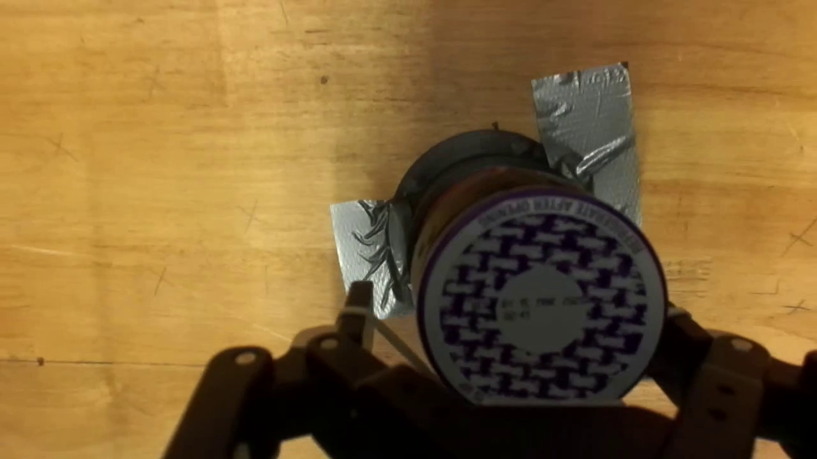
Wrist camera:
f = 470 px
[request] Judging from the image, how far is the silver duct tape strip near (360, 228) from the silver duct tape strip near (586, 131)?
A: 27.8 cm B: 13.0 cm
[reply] B
